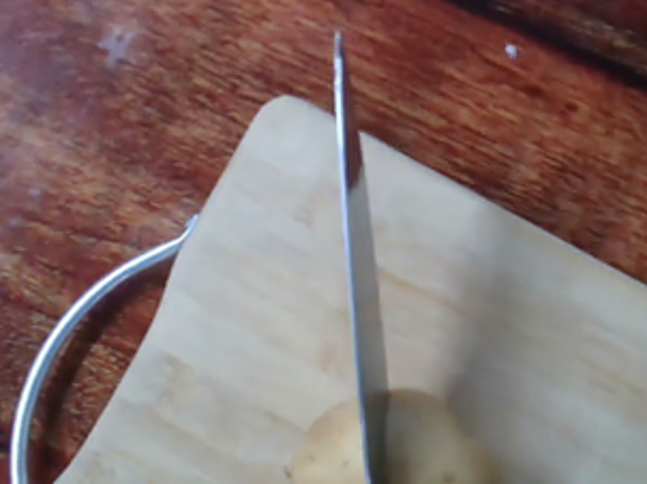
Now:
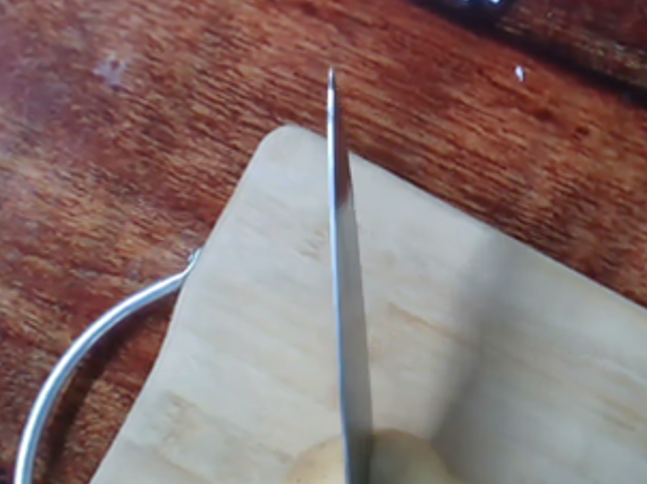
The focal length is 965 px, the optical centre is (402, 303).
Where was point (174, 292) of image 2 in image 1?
[171, 257]
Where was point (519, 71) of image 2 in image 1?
[510, 49]
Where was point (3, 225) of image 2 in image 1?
[7, 192]
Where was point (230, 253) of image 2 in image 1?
[225, 219]
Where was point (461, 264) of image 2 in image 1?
[454, 233]
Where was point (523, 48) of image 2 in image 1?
[515, 26]
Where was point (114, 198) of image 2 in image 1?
[115, 166]
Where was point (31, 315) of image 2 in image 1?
[31, 280]
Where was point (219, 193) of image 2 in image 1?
[217, 163]
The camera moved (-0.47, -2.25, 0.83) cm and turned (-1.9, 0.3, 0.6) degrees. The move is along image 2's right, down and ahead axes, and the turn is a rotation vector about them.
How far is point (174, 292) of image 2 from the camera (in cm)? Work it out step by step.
Same point in image 1: (171, 257)
Lens distortion: small
Without the rotation = (171, 257) rotated by (1.9, -0.3, -0.6) degrees = (165, 227)
Shift in y = 227 − 292 = -65 px
Pixels from centre = 227 − 303 = -76 px
Depth = (focal length × move down − pixels from centre × move ahead) ÷ shift = (965 × (-2.25) − (-76) × 0.83) ÷ (-65) = (-2171.25 − (-63.08)) ÷ (-65) = -2108.17 ÷ (-65) = 32.4 cm
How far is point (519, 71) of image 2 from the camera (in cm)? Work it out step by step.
Same point in image 1: (510, 49)
Lens distortion: small
Without the rotation = (510, 49) rotated by (1.9, -0.3, -0.6) degrees = (503, 14)
Shift in y = 14 − 71 = -57 px
Pixels from centre = 14 − 303 = -289 px
Depth = (focal length × move down − pixels from centre × move ahead) ÷ shift = (965 × (-2.25) − (-289) × 0.83) ÷ (-57) = (-2171.25 − (-239.87)) ÷ (-57) = -1931.38 ÷ (-57) = 33.9 cm
